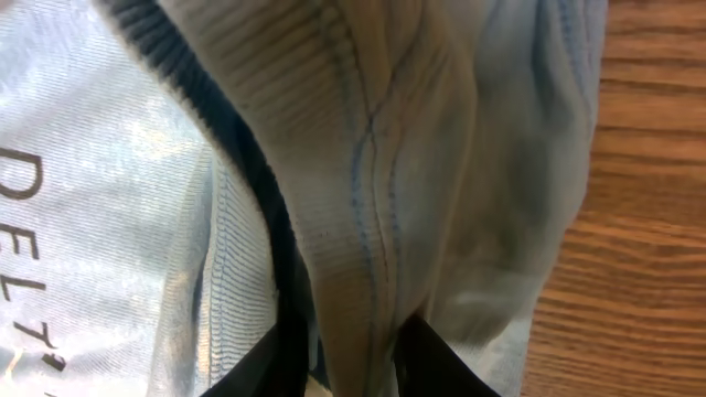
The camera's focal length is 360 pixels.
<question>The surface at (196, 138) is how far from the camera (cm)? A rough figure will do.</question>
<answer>8 cm</answer>
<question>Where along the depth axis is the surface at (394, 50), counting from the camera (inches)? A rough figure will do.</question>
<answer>3 in</answer>
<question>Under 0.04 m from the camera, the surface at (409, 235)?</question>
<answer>nope</answer>
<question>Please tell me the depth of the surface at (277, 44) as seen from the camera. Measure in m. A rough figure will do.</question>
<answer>0.06 m</answer>
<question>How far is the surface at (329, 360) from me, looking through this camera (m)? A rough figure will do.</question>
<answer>0.08 m</answer>
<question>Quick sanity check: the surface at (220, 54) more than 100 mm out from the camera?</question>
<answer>nope</answer>
